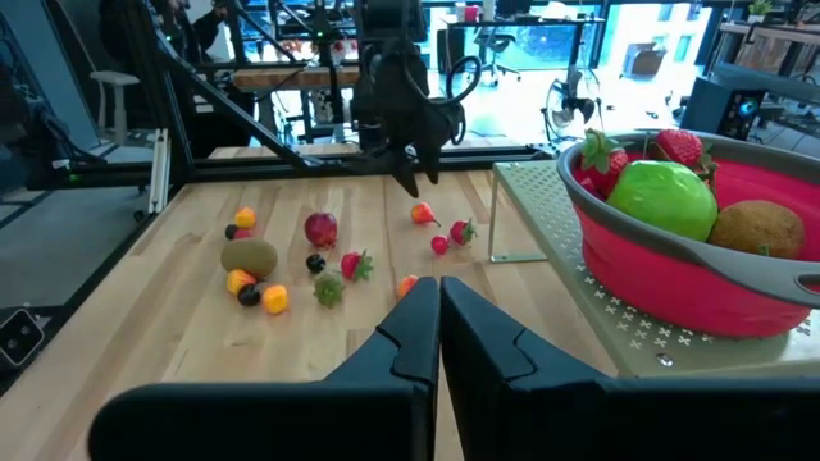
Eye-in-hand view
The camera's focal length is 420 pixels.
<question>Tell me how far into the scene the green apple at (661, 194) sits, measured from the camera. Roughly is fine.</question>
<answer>0.27m</answer>
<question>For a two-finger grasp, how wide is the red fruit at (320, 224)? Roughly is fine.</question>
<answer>0.04m</answer>
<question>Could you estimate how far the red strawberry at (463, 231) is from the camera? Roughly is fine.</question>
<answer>0.59m</answer>
